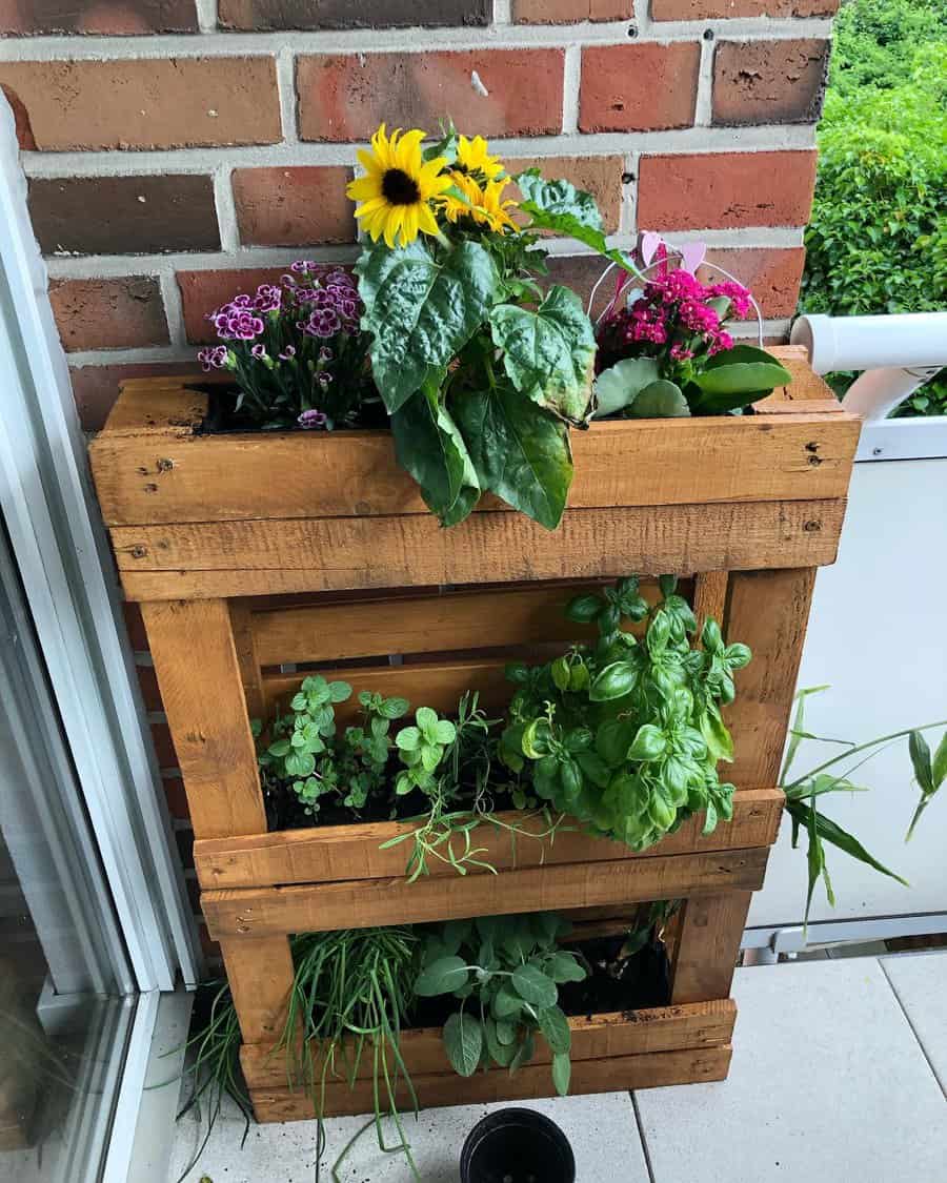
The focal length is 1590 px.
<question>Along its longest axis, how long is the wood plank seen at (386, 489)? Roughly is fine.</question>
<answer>0.6 meters</answer>
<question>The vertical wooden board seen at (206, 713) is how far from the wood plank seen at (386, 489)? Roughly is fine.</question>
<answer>0.3 meters</answer>
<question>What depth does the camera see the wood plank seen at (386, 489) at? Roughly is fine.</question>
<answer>1.3 meters</answer>
